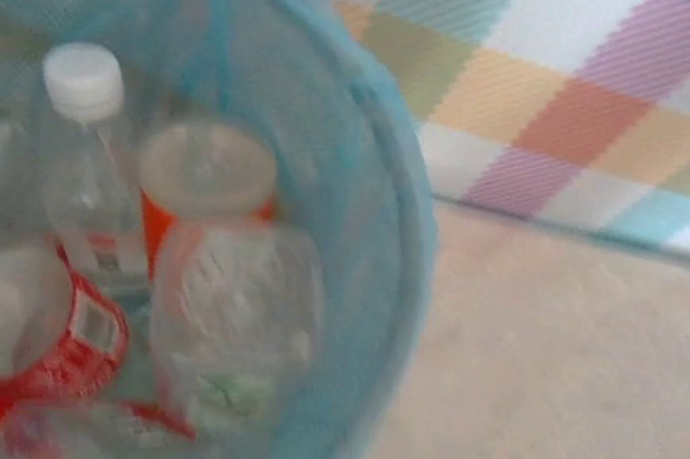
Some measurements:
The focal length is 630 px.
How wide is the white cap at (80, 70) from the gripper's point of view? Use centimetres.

Approximately 3 centimetres.

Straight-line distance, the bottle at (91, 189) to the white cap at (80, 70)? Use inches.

Approximately 2 inches.

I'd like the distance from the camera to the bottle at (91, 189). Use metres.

Approximately 0.31 metres.

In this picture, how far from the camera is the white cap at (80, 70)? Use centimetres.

Approximately 27 centimetres.

